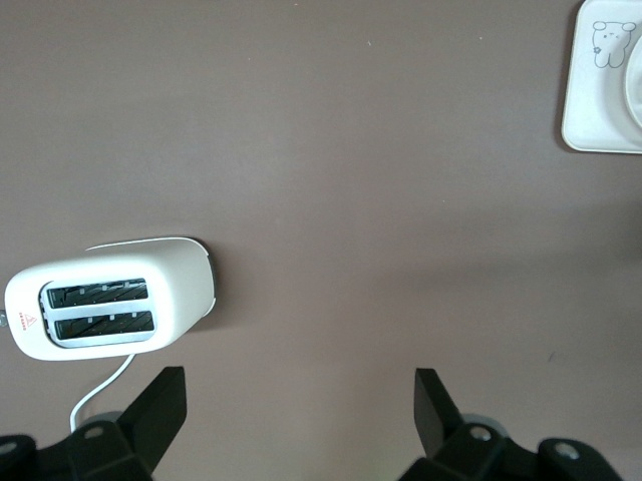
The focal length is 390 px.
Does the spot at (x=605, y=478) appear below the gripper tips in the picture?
yes
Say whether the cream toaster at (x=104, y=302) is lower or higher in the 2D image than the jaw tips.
higher
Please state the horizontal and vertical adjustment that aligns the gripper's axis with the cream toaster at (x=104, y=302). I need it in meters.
0.270 m left, then 0.040 m down
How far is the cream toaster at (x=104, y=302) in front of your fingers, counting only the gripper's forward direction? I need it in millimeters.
326 mm
